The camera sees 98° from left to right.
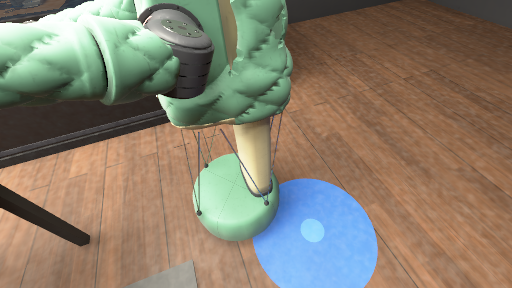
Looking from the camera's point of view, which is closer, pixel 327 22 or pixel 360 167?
pixel 360 167

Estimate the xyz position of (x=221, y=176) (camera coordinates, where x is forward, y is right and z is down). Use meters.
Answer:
(1.351, -0.209, 0.197)

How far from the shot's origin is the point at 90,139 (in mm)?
1864

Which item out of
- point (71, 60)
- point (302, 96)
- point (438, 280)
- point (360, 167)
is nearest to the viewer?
point (71, 60)

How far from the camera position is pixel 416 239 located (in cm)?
126.5

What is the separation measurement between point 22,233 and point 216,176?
128.8 centimetres

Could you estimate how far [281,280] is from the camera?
3.824ft

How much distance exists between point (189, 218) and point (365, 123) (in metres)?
1.575

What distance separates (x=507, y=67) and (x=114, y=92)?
11.640ft

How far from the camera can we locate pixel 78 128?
1.782 metres

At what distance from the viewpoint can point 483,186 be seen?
1.458 metres

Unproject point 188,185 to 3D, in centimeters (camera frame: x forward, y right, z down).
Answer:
(157.6, -47.8, 29.4)

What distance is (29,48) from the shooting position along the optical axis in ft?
0.884

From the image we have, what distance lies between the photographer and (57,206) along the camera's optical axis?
59.77 inches

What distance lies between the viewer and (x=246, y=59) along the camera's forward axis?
0.599 m

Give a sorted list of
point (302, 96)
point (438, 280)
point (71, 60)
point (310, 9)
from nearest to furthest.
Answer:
point (71, 60), point (438, 280), point (302, 96), point (310, 9)

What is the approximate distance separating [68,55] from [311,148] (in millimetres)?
1610

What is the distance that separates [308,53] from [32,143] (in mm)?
2815

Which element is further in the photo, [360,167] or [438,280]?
[360,167]

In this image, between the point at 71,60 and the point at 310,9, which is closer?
the point at 71,60

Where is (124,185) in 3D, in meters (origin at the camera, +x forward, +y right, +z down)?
(1.603, -0.947, 0.299)

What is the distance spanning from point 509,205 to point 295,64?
209.0 cm

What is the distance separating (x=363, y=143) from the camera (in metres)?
1.749
